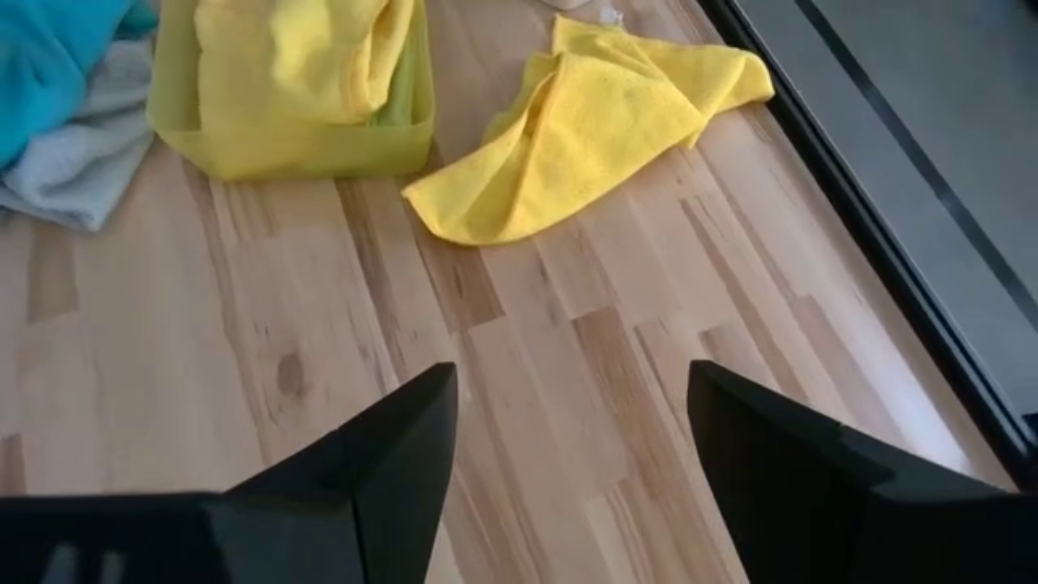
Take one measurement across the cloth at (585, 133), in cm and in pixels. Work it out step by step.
Physical size ≈ 13.6 cm
Endpoints: (541, 55), (616, 186)
Size in the image = √((616 − 541)² + (186 − 55)²) = 151 px
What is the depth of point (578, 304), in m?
0.41
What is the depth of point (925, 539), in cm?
5.0
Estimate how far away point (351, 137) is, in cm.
37.9
